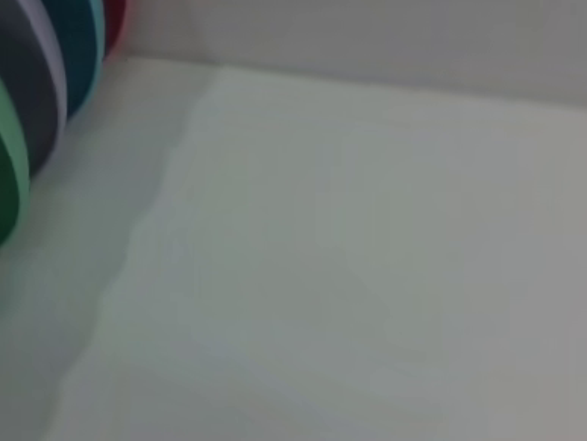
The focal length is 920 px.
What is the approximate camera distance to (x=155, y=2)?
441 millimetres

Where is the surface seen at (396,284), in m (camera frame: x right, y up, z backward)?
(0.041, -0.026, -0.370)

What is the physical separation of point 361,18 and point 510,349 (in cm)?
16.1

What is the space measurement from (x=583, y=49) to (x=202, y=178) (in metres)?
0.172

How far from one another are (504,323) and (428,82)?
0.128m

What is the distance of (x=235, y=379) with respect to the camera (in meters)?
0.354

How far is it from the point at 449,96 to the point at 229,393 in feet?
0.569

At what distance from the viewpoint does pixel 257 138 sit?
428 millimetres

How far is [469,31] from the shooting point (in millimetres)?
404

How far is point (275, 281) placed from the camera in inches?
14.92

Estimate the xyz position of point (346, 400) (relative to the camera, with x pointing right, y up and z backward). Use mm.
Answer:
(20, -67, -342)

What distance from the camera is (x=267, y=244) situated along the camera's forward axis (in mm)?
391

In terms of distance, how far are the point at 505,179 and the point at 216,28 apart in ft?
0.507

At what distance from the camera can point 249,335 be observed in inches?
14.36

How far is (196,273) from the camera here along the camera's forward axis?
1.268ft

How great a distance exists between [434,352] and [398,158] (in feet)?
0.321

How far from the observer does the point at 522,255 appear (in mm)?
371

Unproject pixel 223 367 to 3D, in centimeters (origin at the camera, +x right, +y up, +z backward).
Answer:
(-2.7, -5.8, -35.8)
